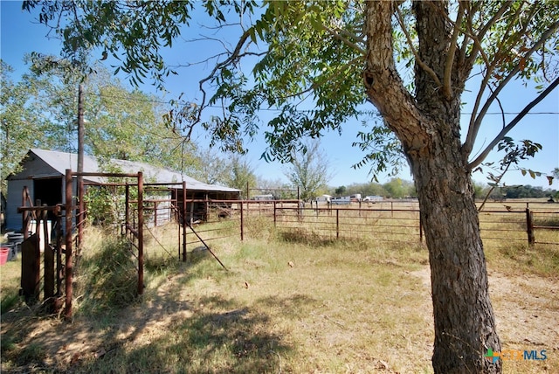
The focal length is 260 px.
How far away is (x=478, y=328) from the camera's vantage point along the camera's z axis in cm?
176

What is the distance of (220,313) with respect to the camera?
3898 mm

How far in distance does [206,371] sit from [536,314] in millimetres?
4428

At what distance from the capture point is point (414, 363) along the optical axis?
2637 mm

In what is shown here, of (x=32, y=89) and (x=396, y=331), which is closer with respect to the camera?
(x=396, y=331)

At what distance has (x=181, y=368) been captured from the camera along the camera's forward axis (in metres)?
2.63

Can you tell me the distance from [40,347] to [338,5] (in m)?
4.79

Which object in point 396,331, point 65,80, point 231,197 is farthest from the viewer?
point 231,197

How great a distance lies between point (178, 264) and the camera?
19.5 feet

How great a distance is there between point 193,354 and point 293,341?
3.73 feet

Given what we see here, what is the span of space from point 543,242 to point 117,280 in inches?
356

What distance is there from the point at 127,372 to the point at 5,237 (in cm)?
943

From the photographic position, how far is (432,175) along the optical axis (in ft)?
5.72

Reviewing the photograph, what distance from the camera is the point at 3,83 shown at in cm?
1298

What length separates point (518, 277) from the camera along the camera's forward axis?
16.9ft

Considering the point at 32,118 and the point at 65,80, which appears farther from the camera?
the point at 32,118

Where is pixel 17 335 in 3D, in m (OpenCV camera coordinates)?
(-3.16, 1.78, 3.15)

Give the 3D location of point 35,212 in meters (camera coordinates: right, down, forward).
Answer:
(-3.70, 0.39, 3.96)

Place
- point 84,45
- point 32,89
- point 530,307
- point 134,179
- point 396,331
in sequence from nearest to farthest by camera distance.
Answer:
point 84,45
point 396,331
point 530,307
point 134,179
point 32,89

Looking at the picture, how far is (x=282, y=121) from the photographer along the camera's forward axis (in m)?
2.84

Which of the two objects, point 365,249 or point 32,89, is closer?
point 365,249

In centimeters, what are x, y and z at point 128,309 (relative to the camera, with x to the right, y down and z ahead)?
(-229, 187, 397)

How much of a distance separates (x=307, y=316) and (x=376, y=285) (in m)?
1.83
